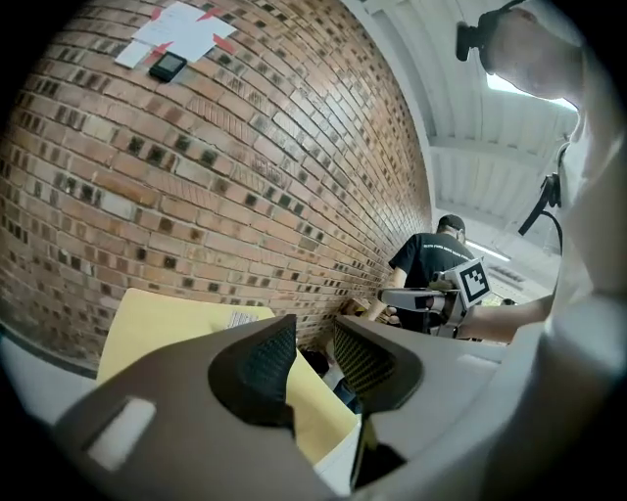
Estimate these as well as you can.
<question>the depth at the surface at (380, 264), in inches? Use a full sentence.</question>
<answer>The distance between the lens and the surface at (380, 264) is 55.2in.</answer>
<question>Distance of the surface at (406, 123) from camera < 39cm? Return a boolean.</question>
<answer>False</answer>
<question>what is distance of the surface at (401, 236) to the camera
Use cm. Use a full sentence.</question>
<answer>The surface at (401, 236) sits 150.4cm from the camera.</answer>
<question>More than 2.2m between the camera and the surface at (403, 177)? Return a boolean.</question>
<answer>False</answer>
